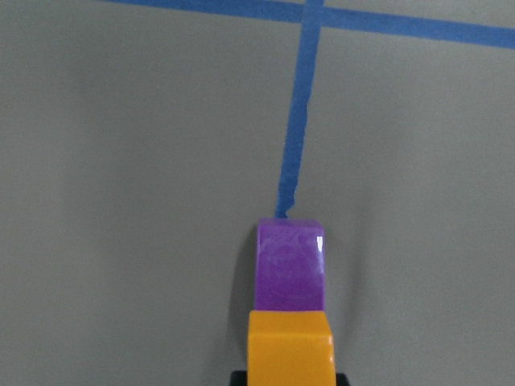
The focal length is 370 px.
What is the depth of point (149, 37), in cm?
19.6
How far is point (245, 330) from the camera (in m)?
0.20
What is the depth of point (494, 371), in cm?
19.5
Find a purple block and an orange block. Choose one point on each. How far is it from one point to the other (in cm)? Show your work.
Purple block: at (290, 281), depth: about 16.7 cm
Orange block: at (290, 343), depth: about 13.1 cm
Offset in the image plane: about 1.4 cm
Depth offset = 16.7 - 13.1 = 3.6 cm
Distance = sqrt(offset in the image plane^2 + depth offset^2) = sqrt(1.4^2 + 3.6^2) = 3.9 cm
